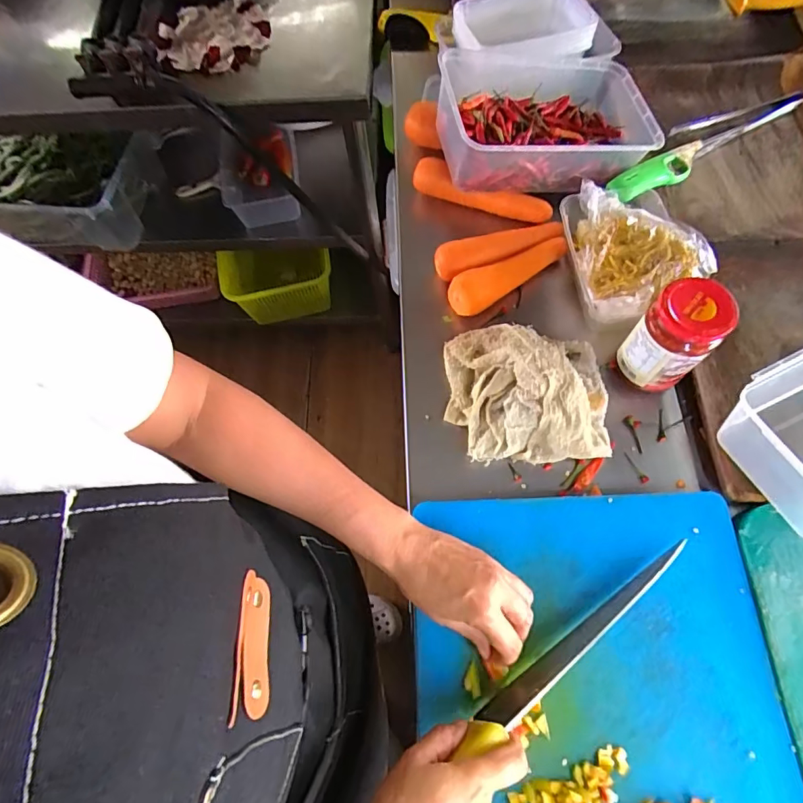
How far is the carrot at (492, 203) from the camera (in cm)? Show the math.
Opposite edges: (413, 170), (552, 216)
Physical size ≈ 18.8 cm
Apparent size = √((552 − 413)² + (216 − 170)²) = 146 px
Focal length ≈ 490 px
Depth = focal length × physical size / apparent size = 490 × 18.8 / 146 = 63.1 cm
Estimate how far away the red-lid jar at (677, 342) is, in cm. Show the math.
Opposite edges: (627, 380), (723, 285)
Physical size ≈ 13.4 cm
Apparent size = √((723 − 627)² + (380 − 285)²) = 135 px
Depth = focal length × physical size / apparent size = 490 × 13.4 / 135 = 48.6 cm
